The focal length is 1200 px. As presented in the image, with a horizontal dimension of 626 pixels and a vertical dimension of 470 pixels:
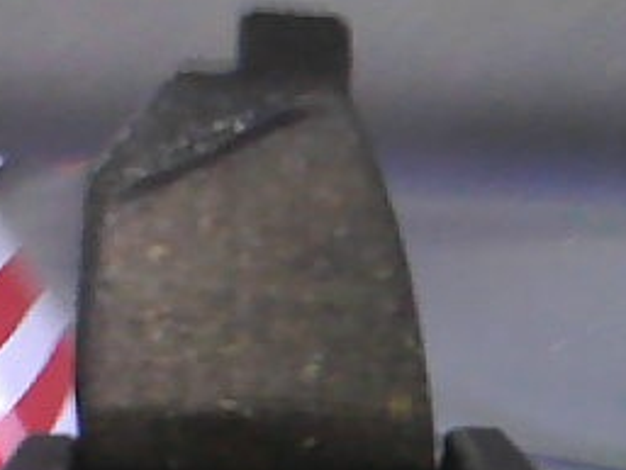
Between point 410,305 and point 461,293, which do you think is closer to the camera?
point 410,305

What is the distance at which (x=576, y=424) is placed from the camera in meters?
1.385

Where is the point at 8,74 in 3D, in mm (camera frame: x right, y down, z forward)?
(-158, -84, 615)

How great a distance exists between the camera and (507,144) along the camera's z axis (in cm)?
59.2

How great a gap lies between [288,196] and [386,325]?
18 mm

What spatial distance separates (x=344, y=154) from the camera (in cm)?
13.0

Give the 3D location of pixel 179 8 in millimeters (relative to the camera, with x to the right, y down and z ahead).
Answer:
(-71, -120, 627)

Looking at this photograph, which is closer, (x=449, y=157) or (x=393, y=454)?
(x=393, y=454)

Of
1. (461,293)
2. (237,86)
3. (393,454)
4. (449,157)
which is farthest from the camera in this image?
(461,293)

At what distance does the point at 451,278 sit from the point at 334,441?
55.44 inches

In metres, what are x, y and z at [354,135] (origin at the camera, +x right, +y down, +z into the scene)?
(0.005, -0.011, 0.133)

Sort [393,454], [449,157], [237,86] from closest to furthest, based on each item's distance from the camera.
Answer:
[393,454], [237,86], [449,157]

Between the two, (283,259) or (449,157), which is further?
(449,157)

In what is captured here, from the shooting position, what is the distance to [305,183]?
12.8 centimetres

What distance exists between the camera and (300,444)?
0.112 metres

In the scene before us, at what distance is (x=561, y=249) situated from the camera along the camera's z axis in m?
1.530

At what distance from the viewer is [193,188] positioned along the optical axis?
126mm

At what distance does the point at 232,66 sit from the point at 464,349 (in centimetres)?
133.3

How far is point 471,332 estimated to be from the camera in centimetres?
146.1

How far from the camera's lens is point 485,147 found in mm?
592

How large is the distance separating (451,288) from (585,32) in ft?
3.003

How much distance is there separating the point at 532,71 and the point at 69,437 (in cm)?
50.9

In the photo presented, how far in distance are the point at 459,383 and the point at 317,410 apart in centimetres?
132.7
